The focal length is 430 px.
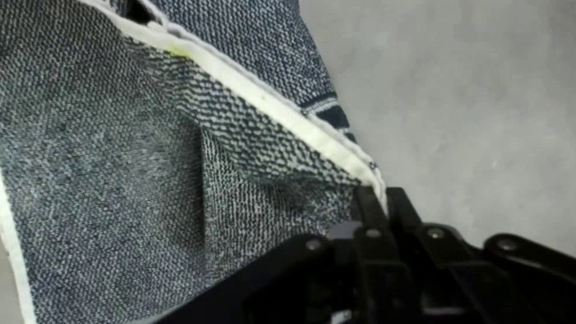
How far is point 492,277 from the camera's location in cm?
9.6

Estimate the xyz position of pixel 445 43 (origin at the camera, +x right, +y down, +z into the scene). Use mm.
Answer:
(162, -122, 433)

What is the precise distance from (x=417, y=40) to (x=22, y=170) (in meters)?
0.356

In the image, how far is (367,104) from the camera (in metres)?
0.402

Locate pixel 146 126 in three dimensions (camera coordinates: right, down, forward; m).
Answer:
(-0.103, -0.026, 0.315)

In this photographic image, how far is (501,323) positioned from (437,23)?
40.2 centimetres

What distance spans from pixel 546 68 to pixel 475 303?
0.497 m

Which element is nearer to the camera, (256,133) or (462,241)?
(462,241)

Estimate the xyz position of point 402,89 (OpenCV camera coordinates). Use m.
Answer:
(0.113, -0.071, 0.416)

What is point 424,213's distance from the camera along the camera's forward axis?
0.434 meters

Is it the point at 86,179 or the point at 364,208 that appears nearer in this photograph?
the point at 364,208

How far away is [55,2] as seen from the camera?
0.996 feet

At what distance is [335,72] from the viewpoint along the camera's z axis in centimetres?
38.8

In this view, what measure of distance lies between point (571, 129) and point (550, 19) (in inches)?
5.28

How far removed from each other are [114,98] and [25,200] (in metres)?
0.092

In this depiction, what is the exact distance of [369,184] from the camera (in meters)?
0.168

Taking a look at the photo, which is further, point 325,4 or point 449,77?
point 449,77

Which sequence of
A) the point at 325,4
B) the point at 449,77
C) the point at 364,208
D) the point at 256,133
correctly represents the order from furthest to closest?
1. the point at 449,77
2. the point at 325,4
3. the point at 256,133
4. the point at 364,208

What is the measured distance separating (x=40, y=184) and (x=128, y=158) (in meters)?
0.059

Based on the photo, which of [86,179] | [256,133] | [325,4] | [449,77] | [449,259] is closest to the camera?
[449,259]

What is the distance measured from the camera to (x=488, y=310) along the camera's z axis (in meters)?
0.086

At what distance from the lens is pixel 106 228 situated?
0.311 m

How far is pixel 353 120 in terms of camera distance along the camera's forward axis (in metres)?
0.398
